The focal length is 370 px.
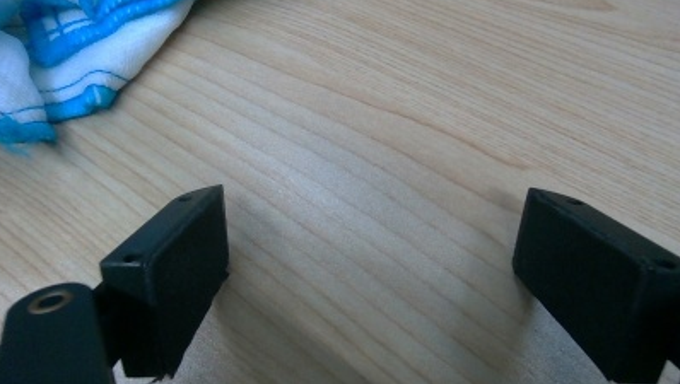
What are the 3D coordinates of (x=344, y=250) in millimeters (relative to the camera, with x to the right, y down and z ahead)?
(1, 16, 104)

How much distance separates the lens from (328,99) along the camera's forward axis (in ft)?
0.425

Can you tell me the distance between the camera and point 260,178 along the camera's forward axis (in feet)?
0.376

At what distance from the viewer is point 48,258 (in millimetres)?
102

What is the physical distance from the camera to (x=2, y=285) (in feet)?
0.322

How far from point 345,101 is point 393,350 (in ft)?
0.265

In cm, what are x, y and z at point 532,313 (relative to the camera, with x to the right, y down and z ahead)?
(5.0, 3.2, 9.7)

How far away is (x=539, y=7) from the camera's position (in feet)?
0.501

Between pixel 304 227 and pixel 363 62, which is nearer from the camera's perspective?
pixel 304 227

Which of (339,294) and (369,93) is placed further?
(369,93)

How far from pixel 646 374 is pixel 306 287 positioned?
7.1 cm

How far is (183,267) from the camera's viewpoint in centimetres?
6.8

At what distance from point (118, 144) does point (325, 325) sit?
89 mm

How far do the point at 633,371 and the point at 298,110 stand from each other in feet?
0.354

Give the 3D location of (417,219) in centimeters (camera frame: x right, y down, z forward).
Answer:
(2.3, 0.8, 10.9)

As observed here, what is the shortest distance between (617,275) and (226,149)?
105 mm

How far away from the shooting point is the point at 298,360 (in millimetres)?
91

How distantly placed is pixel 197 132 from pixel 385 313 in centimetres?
8.3

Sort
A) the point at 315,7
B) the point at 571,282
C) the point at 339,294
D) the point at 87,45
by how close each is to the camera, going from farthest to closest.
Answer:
the point at 315,7 → the point at 87,45 → the point at 339,294 → the point at 571,282

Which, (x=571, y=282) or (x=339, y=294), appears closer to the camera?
(x=571, y=282)

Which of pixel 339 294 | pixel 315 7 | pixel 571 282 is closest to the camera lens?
pixel 571 282

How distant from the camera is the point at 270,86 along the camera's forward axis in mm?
132

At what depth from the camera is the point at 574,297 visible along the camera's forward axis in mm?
73
